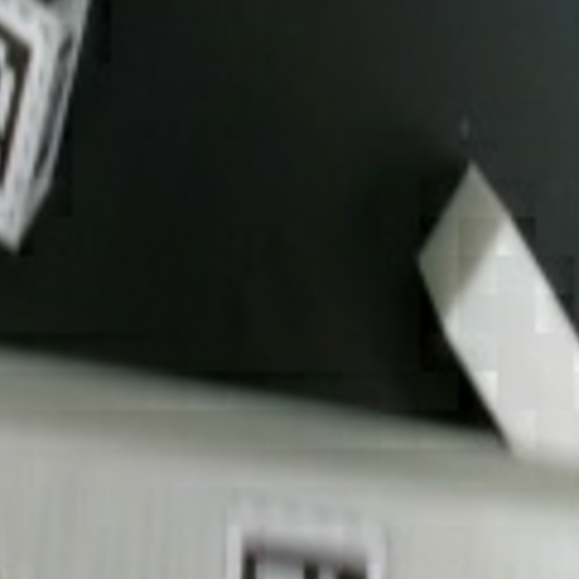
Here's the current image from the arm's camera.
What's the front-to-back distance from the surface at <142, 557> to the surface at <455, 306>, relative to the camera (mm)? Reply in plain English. Approximately 61mm.
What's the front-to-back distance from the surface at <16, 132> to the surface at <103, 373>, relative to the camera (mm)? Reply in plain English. Approximately 43mm.
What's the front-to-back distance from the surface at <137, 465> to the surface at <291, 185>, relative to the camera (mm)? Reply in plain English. Approximately 87mm.
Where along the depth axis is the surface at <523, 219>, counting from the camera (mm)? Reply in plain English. 207mm from the camera.
